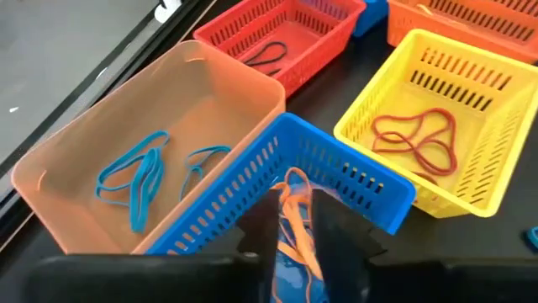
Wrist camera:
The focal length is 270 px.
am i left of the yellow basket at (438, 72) Yes.
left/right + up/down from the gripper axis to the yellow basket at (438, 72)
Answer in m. 0.153 m right, then 0.040 m up.
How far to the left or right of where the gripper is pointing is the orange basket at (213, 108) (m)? 0.073 m left.
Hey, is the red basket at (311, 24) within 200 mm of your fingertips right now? No.
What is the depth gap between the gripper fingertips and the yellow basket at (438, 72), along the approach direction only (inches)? 7.1 in.
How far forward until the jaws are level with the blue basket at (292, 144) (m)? 0.123 m.
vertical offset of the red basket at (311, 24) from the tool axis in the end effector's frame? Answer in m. 0.092 m up.
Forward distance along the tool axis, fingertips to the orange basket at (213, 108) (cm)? 19.8 cm.
